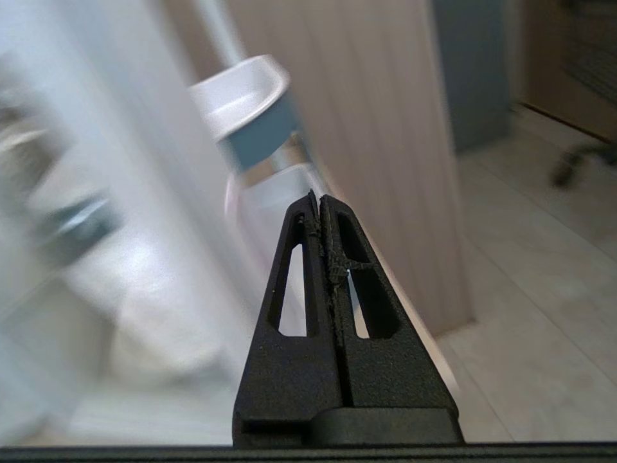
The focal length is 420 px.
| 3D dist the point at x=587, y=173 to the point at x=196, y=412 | 6 feet |
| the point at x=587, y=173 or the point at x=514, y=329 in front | The point at x=514, y=329 |
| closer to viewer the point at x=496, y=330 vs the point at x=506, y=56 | The point at x=496, y=330 |
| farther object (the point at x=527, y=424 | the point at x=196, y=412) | The point at x=527, y=424 |
